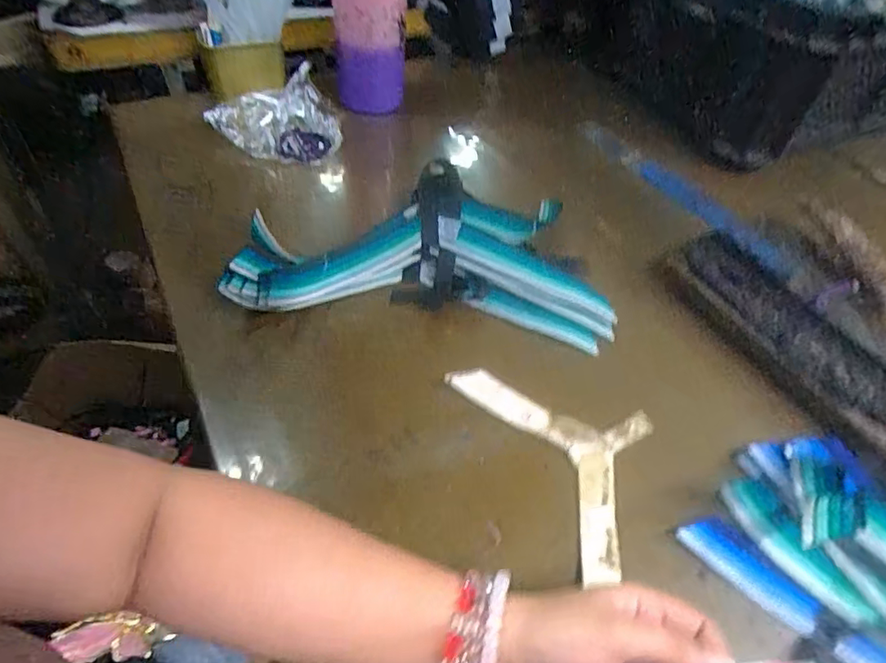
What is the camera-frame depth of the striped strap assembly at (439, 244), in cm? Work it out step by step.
Edges: (222, 271), (614, 321)
True size across the view ~ 39.1 cm
Apparent size = sqrt((614 - 222)**2 + (321 - 271)**2) = 395 px
Focal length ~ 550 px
Depth = focal length * true size / apparent size = 550 * 39.1 / 395 = 54.4 cm
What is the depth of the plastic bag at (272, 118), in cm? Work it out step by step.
Edges: (202, 117), (311, 64)
True size across the view ~ 15.0 cm
Apparent size = sqrt((311 - 202)**2 + (117 - 64)**2) = 121 px
Depth = focal length * true size / apparent size = 550 * 15.0 / 121 = 68.2 cm
